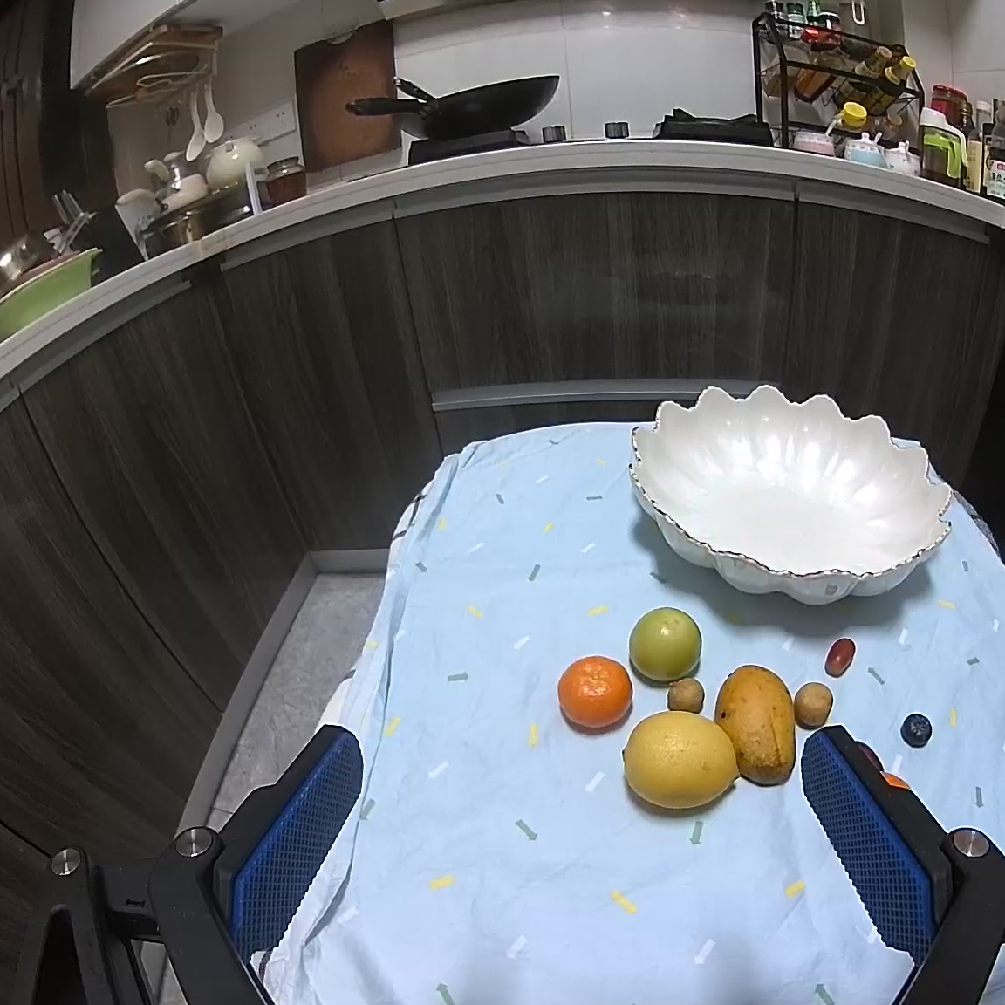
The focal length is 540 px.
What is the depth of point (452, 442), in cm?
91.1
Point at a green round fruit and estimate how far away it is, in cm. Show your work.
Location: (663, 647)
Endpoints: (665, 607), (665, 682)
Size in the image = 682 - 607 = 75 px
Real size ≈ 4.8 cm
Distance = focal length · real size / size in the image = 540 · 4.8 / 75 = 34.6 cm
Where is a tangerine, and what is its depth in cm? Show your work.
Location: (595, 687)
Endpoints: (557, 692), (632, 692)
Size in the image = 632 - 557 = 75 px
Real size ≈ 4.5 cm
Distance = focal length · real size / size in the image = 540 · 4.5 / 75 = 32.4 cm
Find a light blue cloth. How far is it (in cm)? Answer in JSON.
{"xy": [512, 939], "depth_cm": 22.9}
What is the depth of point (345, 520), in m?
1.045
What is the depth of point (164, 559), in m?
0.658
